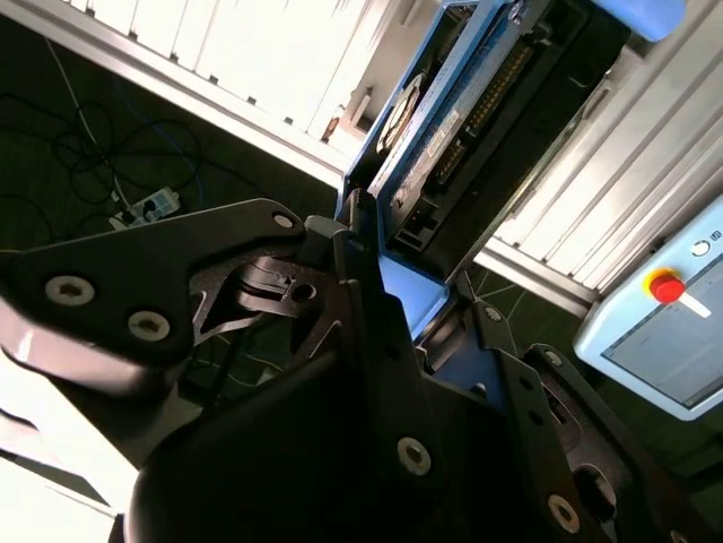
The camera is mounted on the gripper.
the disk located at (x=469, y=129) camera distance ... 0.13 meters
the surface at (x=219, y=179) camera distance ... 1.34 meters
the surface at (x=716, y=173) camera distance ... 0.45 meters
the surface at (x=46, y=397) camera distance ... 0.07 meters
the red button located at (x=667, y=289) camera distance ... 0.46 meters
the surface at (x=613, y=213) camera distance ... 0.48 meters
